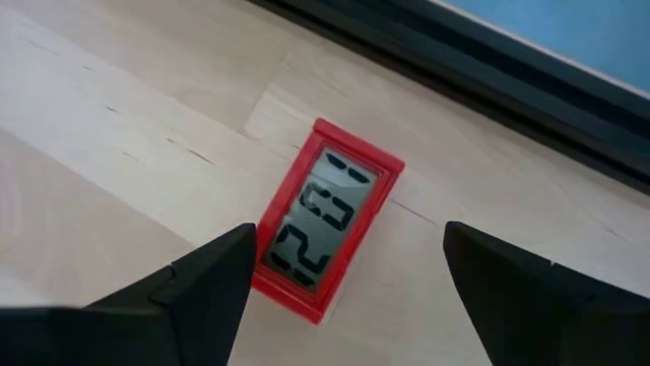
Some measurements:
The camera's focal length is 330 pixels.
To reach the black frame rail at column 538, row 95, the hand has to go right.
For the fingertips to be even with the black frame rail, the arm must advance 0.03 metres.
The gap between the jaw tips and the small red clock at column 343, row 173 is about 0.02 metres.
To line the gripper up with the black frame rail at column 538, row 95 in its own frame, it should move 0.07 metres right and 0.04 metres up.
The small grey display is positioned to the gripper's left.
